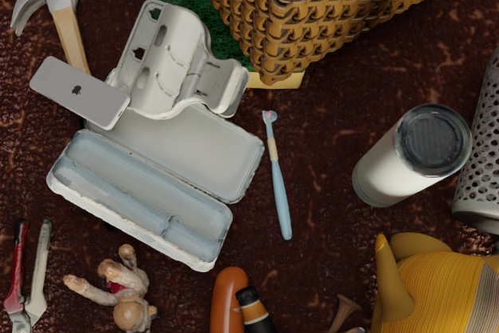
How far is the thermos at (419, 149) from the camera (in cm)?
73.6
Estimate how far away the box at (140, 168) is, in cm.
82.9
